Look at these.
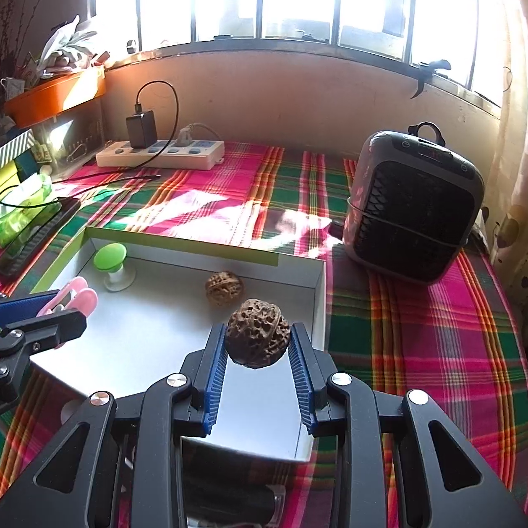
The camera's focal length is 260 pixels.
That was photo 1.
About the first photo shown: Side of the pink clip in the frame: left.
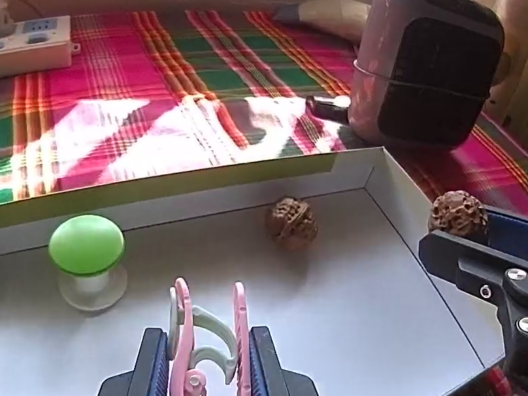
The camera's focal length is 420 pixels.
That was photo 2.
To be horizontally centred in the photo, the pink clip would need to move right.
